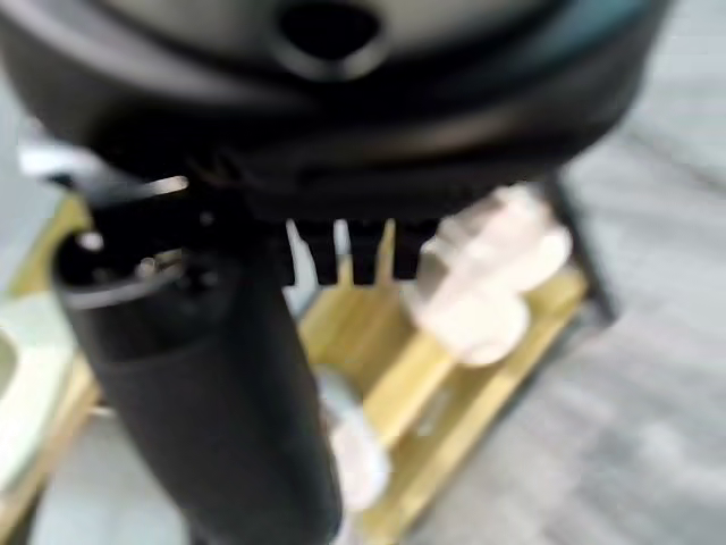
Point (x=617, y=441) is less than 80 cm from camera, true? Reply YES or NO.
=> YES
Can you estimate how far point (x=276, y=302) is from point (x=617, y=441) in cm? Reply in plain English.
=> 63.7 cm or so.
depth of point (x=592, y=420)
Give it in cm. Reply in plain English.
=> The camera is 54.7 cm from point (x=592, y=420).
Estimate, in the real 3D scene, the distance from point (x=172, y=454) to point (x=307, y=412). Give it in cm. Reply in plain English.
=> 3.5 cm or so.
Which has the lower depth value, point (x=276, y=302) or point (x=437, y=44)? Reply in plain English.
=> Point (x=437, y=44) is nearer the lens.
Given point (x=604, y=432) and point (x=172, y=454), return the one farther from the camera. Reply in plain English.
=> I'd go with point (x=604, y=432).
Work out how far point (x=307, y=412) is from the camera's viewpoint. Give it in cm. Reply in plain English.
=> 10.1 cm, roughly.
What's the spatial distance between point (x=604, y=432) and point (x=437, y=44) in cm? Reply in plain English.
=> I'd say 66.5 cm.
